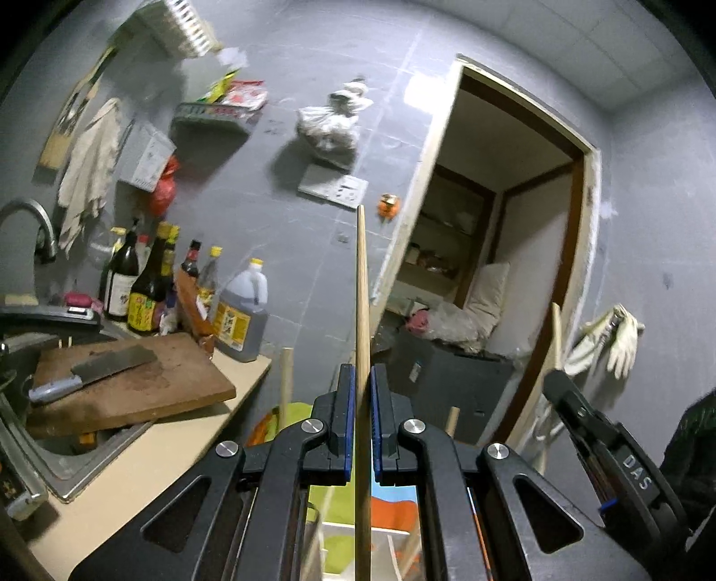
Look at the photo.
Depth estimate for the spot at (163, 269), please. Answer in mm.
549
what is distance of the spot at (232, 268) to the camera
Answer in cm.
70.3
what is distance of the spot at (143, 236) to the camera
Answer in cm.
56.4
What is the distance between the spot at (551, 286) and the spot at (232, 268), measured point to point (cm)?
136.8
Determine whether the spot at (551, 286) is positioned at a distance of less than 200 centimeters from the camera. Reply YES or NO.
YES
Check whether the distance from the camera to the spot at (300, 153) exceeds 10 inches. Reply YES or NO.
YES
